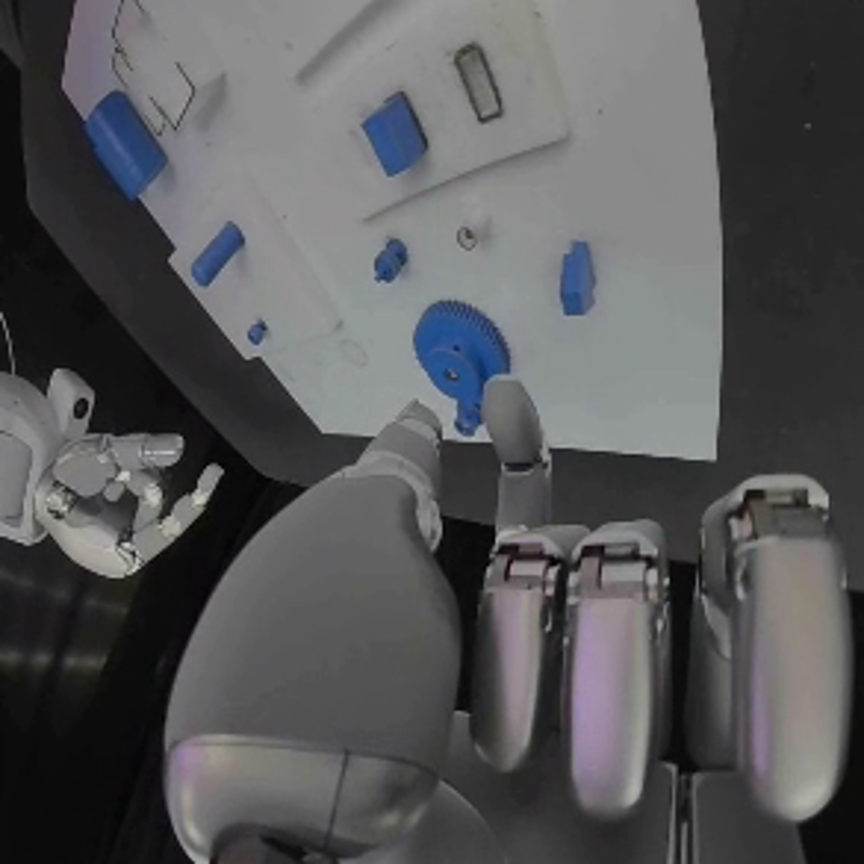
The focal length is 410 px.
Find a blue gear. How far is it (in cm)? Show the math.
Location: (455, 340)
Edges: (433, 380), (503, 340)
Span in the image = √((503 − 433)² + (380 − 340)²) = 81 px
True span ≈ 4.7 cm
Distance from the camera = focal length × true span / span in the image = 410 × 4.7 / 81 = 23.8 cm
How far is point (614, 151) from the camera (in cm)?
12.3
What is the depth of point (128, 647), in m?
1.01
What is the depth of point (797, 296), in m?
0.13
